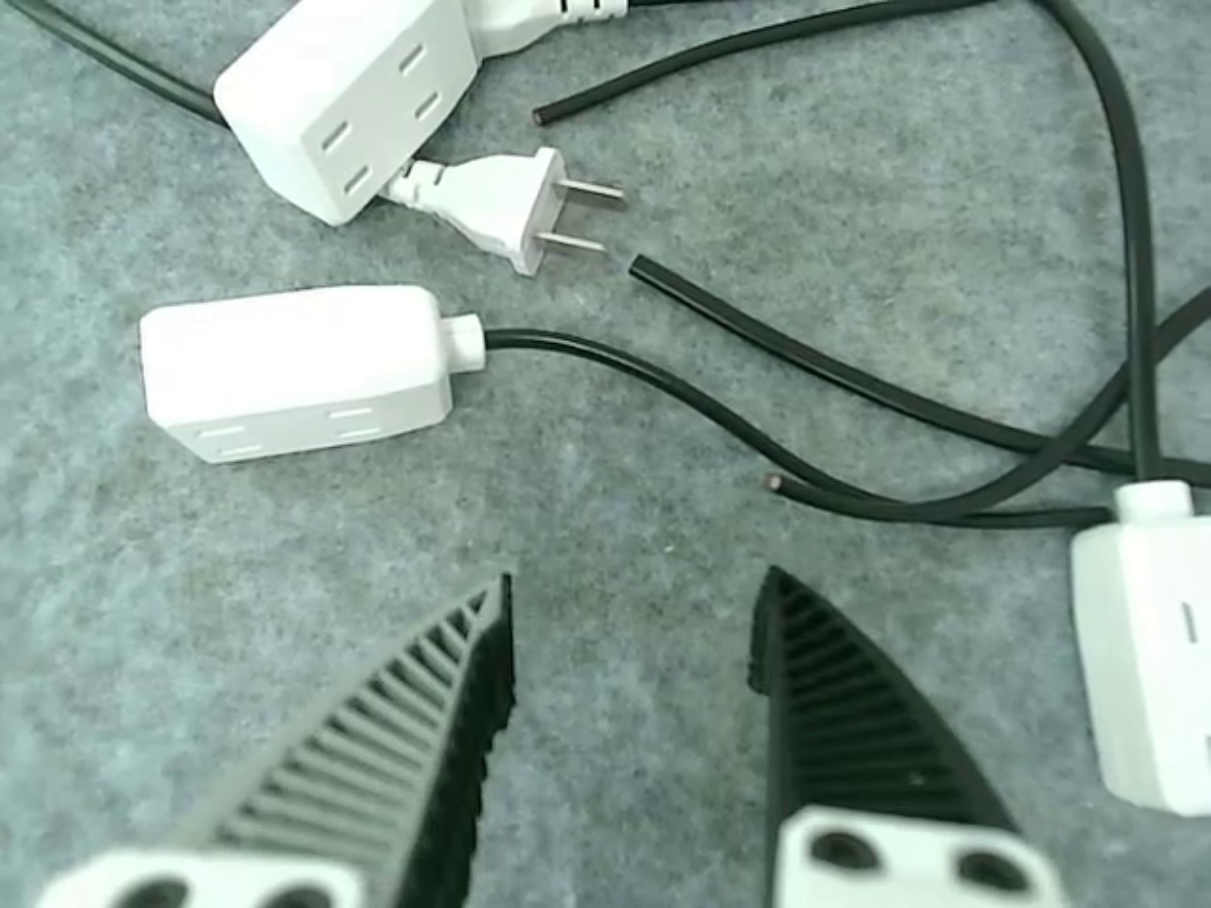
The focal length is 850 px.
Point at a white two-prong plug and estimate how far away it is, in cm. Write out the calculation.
Location: (502, 199)
Edges: (479, 246), (530, 157)
Size in pixels = √((530 − 479)² + (246 − 157)²) = 103 px
Real size ≈ 2.1 cm
Depth = focal length × real size ÷ size in pixels = 850 × 2.1 ÷ 103 = 17.3 cm
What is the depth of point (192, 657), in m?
0.16
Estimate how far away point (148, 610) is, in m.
0.16
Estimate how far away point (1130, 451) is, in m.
0.17
